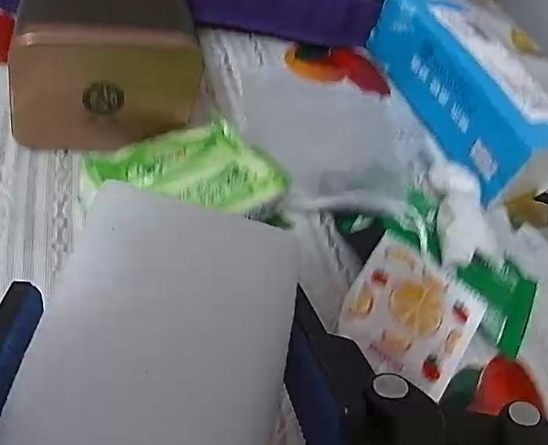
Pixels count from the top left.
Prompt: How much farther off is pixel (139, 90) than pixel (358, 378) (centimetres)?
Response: 10.3

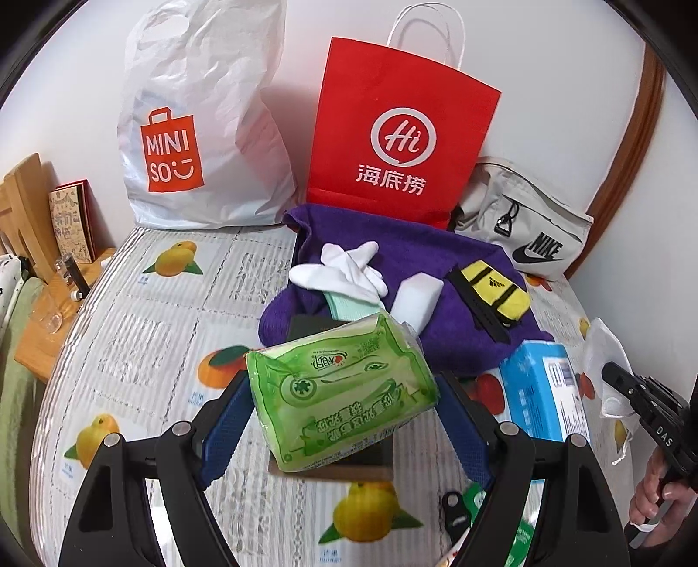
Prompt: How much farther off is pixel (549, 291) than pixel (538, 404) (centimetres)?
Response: 22.3

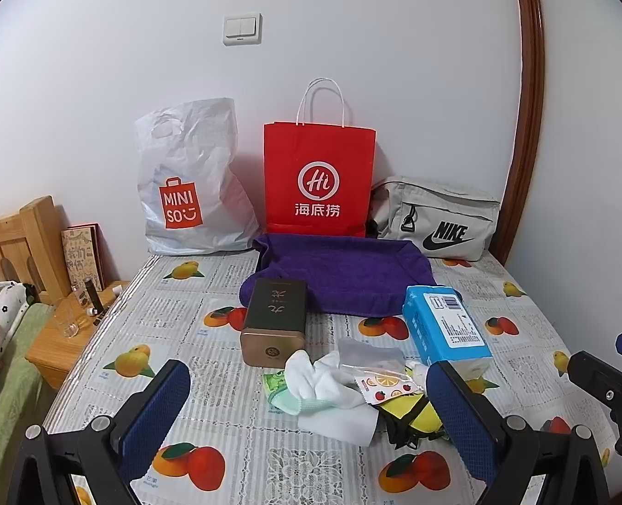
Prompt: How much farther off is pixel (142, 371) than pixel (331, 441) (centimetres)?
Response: 5.4

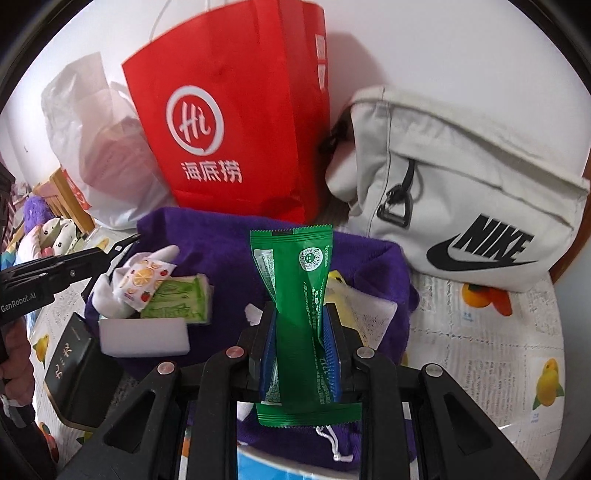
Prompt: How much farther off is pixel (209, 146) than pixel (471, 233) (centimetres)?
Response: 4.9

